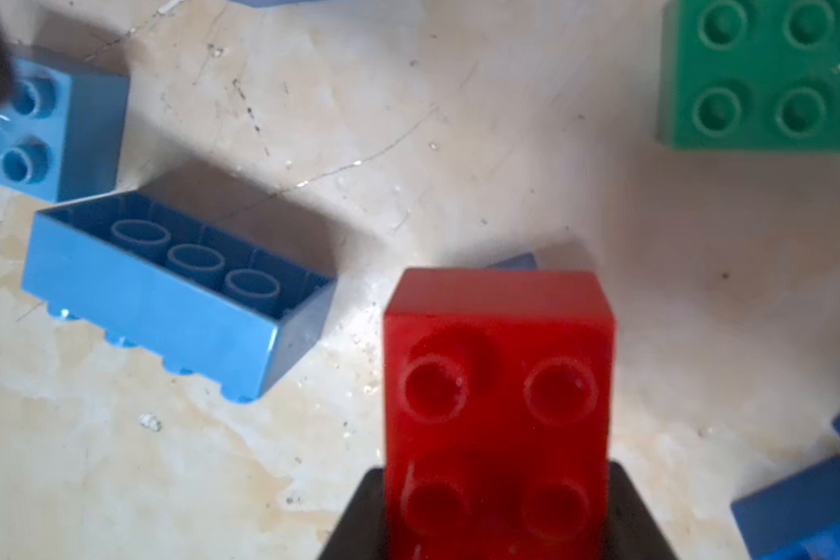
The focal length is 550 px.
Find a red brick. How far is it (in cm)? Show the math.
Location: (496, 377)
Edge pixels: (385, 482), (607, 482)
Span in the image = 607 - 385 = 222 px
Actual span ≈ 3.1 cm
Depth = focal length · actual span / span in the image = 550 · 3.1 / 222 = 7.7 cm
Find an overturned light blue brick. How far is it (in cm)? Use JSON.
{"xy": [173, 291], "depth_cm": 12.6}
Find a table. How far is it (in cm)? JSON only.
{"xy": [548, 139], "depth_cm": 14.2}
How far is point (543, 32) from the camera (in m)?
0.138
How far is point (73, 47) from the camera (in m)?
0.156
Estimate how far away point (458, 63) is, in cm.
14.2
